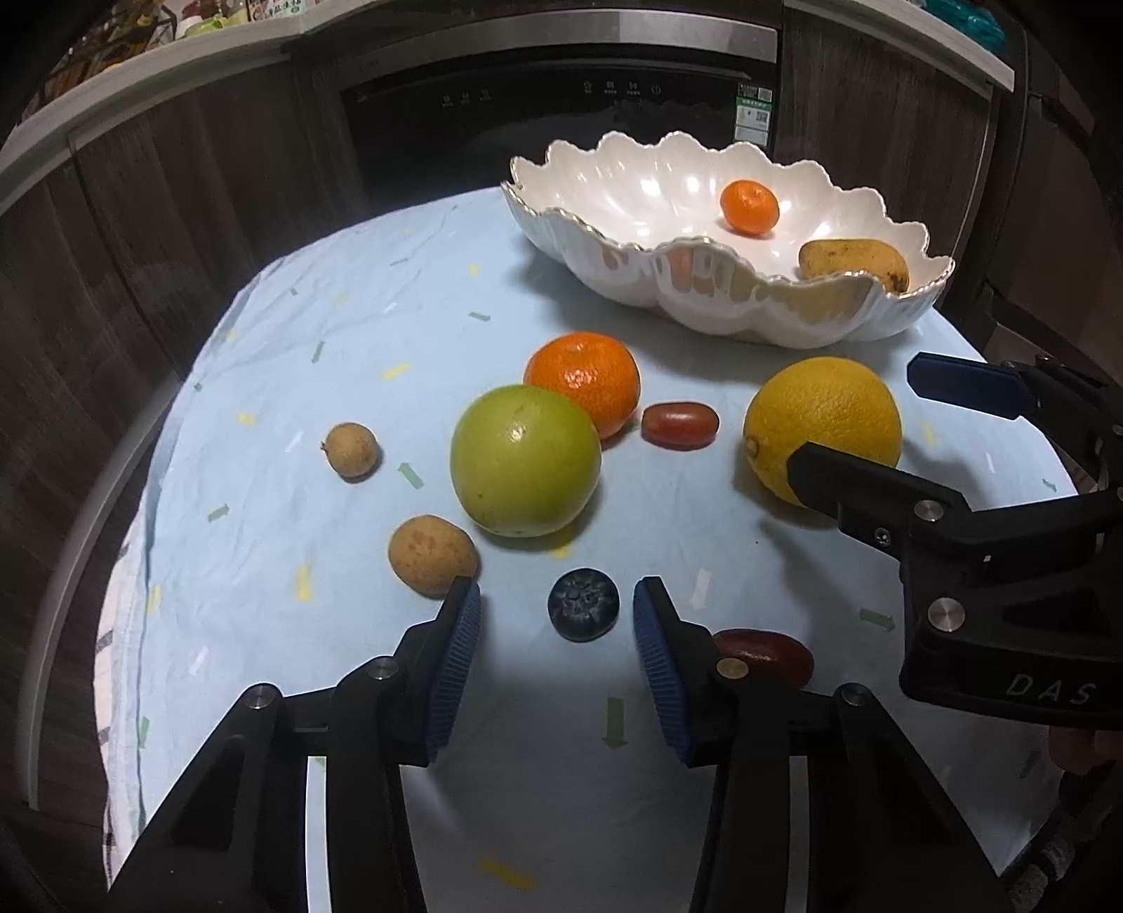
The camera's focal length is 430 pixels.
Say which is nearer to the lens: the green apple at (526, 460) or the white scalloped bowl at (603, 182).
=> The green apple is closer to the camera.
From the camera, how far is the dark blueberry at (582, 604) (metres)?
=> The dark blueberry at (582, 604) sits about 0.120 metres away.
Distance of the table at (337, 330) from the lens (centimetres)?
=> The camera is 23.3 centimetres from the table at (337, 330).
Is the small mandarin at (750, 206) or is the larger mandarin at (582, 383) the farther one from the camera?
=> The small mandarin is deeper.
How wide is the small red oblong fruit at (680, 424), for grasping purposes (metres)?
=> Approximately 0.019 metres.
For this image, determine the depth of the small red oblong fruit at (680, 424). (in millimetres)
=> Maybe 160 millimetres.
